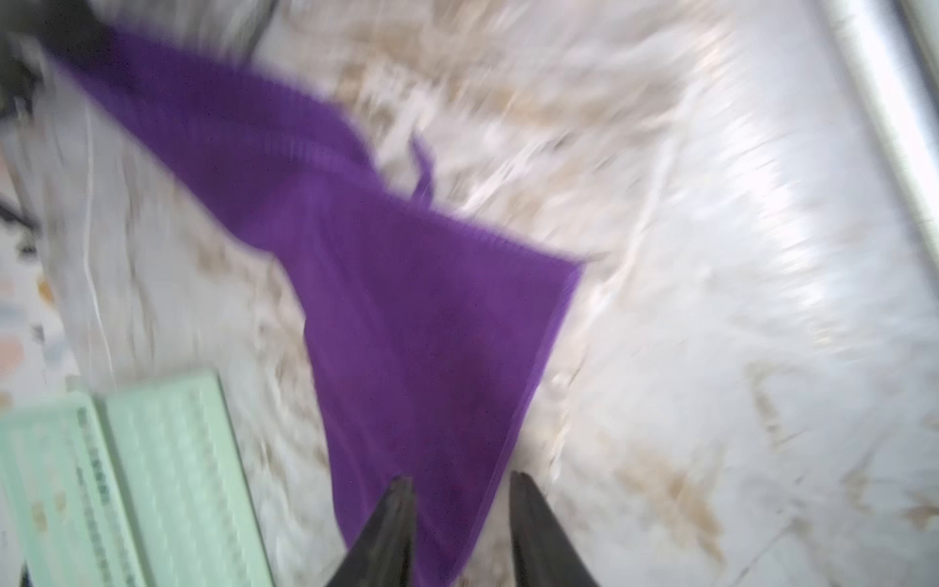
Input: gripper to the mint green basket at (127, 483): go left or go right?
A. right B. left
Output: B
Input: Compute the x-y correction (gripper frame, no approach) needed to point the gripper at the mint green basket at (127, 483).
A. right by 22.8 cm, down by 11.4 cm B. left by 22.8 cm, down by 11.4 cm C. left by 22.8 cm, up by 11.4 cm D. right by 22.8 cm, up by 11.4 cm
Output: B
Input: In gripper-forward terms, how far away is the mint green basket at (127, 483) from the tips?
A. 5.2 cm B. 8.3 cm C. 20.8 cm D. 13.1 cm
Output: B
